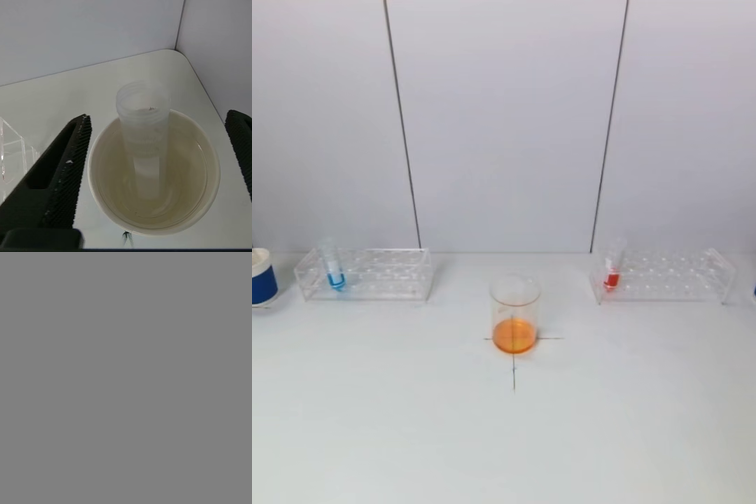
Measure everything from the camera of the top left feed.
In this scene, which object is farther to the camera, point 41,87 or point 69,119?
point 41,87

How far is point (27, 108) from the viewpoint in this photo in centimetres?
26.3

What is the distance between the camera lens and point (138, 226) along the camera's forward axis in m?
0.12

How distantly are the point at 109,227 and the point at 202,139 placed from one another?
0.12 m

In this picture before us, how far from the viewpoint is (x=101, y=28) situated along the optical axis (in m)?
0.25

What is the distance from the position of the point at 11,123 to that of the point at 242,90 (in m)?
0.24

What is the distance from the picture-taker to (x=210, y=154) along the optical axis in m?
0.13

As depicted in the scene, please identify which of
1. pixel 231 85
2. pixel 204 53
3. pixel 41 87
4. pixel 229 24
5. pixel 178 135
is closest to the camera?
pixel 178 135

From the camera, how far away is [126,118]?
0.15 meters

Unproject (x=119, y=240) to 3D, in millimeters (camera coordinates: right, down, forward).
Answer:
(-6, 99, 196)

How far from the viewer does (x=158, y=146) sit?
0.16 metres

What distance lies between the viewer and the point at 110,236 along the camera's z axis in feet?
0.65

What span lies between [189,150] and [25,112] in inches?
7.60

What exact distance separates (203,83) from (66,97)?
0.16 meters

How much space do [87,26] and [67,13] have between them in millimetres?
24

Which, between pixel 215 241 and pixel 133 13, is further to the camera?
pixel 133 13

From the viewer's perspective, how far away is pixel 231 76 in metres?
0.20

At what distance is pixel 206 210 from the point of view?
0.391 feet

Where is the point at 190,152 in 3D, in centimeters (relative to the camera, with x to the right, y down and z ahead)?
(4.3, 1.8, 14.9)

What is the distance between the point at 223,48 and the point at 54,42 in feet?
0.57

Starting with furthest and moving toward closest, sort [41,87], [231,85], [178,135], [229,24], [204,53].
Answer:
[41,87], [204,53], [231,85], [229,24], [178,135]

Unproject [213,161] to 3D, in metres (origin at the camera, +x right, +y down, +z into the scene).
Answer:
(0.052, 0.021, 0.131)

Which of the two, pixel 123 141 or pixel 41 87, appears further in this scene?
pixel 41 87
